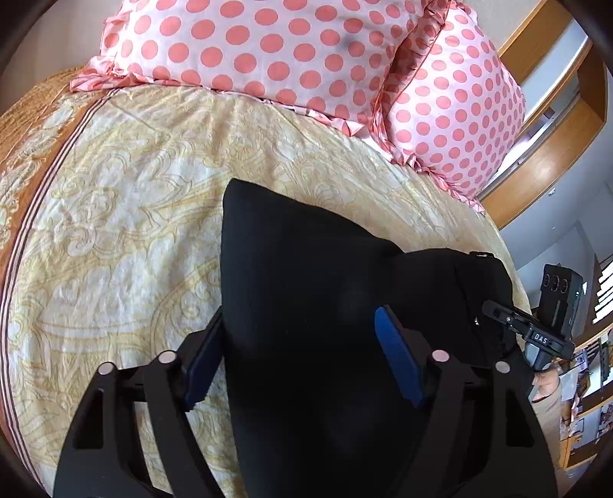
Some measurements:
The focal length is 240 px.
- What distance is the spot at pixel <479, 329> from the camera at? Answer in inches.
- Roughly 6.7 in
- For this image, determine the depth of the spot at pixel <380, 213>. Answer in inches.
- Roughly 9.7 in
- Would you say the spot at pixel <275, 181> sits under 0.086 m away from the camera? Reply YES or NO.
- NO
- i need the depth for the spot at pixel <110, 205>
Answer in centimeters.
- Roughly 11.4 cm
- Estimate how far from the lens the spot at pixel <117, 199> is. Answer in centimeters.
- Roughly 11.8 cm
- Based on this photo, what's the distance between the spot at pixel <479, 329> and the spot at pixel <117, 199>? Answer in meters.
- Roughly 0.315 m
